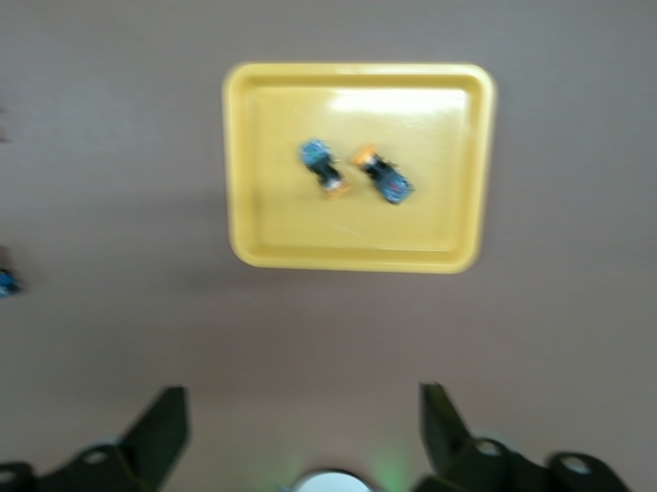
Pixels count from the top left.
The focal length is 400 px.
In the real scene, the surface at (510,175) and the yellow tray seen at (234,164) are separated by 14.3 inches, point to point.
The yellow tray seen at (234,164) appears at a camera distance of 20.6 inches.
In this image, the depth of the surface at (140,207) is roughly 22.7 inches.
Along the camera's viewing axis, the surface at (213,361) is 25.1 inches out.
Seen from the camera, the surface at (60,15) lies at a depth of 20.2 inches.
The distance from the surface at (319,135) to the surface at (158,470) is 18.2 inches.
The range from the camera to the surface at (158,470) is 4.9 inches.
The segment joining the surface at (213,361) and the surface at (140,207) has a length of 10.4 inches.
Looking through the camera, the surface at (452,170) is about 20.7 inches away.
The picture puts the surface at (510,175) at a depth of 20.5 inches.
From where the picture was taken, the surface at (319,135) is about 20.8 inches away.
